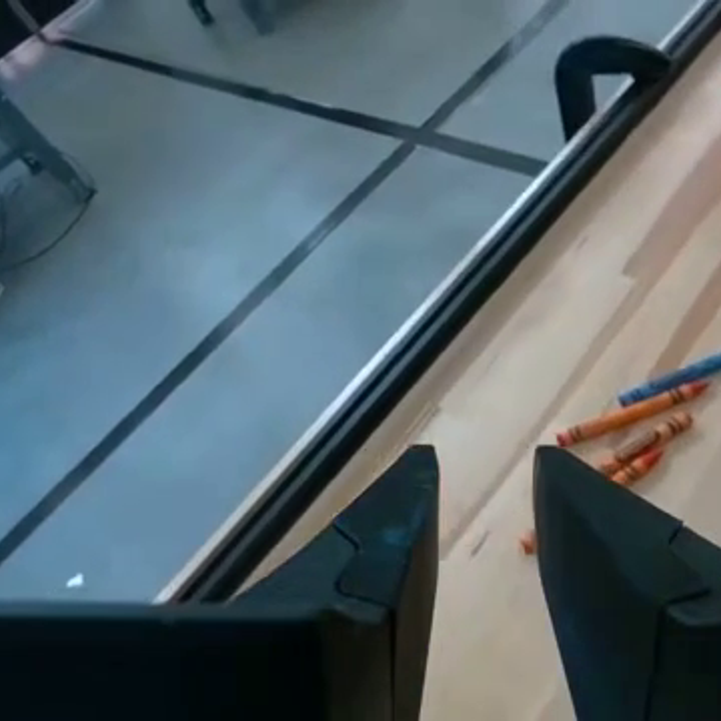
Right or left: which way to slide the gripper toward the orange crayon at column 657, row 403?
right
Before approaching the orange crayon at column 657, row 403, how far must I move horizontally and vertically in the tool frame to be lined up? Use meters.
0.117 right, 0.090 down
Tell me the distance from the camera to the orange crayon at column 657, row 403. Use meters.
0.368
